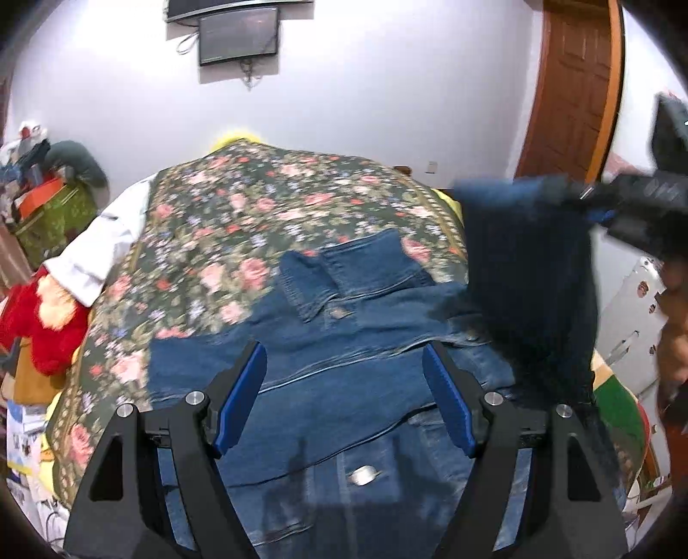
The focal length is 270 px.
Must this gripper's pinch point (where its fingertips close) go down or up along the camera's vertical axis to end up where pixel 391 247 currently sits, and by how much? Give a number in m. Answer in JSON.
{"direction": "up", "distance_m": 0.077}

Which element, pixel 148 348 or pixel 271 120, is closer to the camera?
pixel 148 348

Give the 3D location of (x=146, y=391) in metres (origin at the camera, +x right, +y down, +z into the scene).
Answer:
(-0.255, 0.147, 0.245)

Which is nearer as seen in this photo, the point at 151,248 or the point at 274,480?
the point at 274,480

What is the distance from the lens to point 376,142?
150.7 cm

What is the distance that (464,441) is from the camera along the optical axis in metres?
0.063

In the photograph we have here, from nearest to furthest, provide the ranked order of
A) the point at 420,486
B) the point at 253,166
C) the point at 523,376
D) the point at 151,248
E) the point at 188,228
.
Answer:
the point at 420,486
the point at 523,376
the point at 151,248
the point at 188,228
the point at 253,166

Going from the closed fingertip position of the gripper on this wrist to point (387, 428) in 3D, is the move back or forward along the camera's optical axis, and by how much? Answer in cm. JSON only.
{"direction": "forward", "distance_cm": 8.5}

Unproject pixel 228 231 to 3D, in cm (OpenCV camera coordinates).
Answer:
(-23.1, -9.1, 48.9)

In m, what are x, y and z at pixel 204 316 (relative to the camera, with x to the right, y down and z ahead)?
(-0.213, 0.060, 0.361)

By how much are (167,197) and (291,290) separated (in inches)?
18.63

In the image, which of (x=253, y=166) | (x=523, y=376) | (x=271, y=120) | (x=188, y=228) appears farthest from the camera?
(x=271, y=120)

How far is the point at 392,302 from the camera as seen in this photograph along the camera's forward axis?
0.346 metres

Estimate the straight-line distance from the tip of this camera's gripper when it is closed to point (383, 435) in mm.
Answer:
143

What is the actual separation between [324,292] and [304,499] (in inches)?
9.82

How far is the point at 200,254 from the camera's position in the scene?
17.26 inches

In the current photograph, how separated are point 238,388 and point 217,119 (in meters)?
1.509

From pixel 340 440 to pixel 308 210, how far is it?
1.284 feet

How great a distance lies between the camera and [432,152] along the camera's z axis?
1.652 metres

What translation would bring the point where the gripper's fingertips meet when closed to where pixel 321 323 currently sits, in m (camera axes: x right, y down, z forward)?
(-0.028, 0.023, 0.198)

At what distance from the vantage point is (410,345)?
0.281 meters

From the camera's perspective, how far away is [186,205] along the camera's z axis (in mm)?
510

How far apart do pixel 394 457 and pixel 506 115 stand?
234.7cm

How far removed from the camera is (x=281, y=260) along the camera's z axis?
14.36 inches

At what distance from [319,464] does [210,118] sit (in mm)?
1531

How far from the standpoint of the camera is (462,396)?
7.5cm
